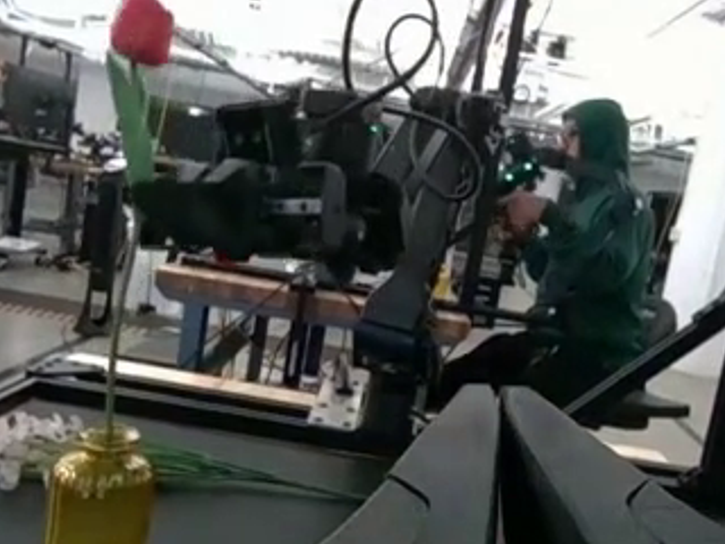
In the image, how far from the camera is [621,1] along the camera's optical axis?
4263 mm

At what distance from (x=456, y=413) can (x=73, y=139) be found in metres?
5.57

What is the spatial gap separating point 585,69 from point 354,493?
4235 mm

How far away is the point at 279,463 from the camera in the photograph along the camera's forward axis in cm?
70.5

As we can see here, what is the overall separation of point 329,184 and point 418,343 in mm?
290

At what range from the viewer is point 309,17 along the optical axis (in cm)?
464.9

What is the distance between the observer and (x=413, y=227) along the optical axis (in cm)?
74.7

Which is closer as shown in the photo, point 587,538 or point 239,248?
point 587,538

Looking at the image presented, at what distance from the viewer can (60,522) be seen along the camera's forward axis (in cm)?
44.9

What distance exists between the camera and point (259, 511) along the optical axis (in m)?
0.60

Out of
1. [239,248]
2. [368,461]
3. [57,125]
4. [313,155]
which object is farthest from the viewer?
[57,125]

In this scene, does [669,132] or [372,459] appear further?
[669,132]

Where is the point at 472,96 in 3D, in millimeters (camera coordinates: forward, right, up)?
(754, 115, 180)

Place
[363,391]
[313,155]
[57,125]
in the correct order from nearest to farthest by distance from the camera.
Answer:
[313,155], [363,391], [57,125]

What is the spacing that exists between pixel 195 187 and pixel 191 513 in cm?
26.9

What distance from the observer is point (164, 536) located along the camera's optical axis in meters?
0.54

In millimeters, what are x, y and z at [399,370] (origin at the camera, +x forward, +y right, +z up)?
(745, 40, -100)

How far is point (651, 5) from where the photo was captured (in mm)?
4250

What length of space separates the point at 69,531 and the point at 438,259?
0.43 meters

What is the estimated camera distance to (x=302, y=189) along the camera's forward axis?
0.48m

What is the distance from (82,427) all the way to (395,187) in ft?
1.25

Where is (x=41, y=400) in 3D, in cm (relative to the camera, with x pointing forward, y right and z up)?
(78.7, -32.8, -13.3)
